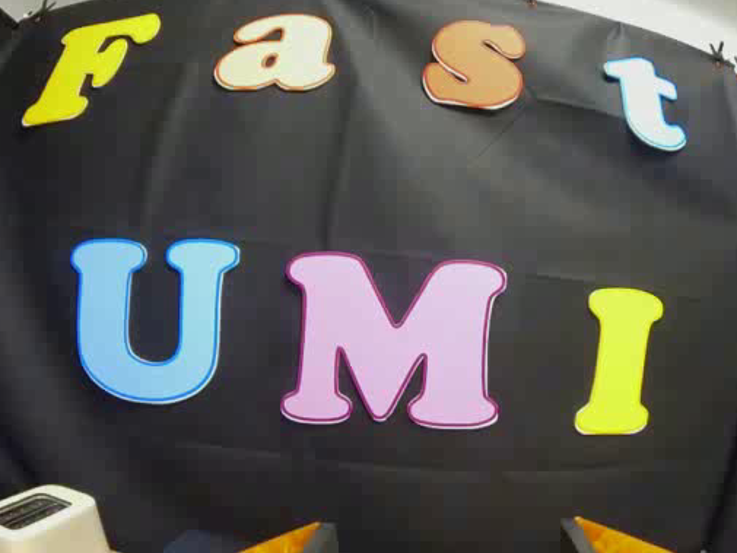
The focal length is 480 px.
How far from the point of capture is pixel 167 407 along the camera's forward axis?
768mm

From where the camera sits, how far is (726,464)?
73.7 cm

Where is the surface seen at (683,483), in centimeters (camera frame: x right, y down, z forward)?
(63.1, 48.0, 73.1)

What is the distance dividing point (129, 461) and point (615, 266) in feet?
3.31

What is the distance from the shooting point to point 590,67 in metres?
0.91

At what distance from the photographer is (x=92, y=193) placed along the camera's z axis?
0.84 m

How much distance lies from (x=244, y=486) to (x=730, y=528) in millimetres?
1034

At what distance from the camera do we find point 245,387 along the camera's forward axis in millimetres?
776

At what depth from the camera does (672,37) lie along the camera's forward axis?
38.14 inches

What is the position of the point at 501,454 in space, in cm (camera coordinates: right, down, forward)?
(22.3, 35.3, 75.0)

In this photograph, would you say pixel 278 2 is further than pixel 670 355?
Yes

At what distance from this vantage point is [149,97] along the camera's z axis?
0.88 meters

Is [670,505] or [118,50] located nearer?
[670,505]

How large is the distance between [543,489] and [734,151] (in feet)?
3.29

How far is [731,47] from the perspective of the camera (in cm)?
97.0

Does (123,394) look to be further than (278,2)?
No

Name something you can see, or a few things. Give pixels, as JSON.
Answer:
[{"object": "white toaster", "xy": [44, 543]}]

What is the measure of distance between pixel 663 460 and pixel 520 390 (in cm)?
36.3
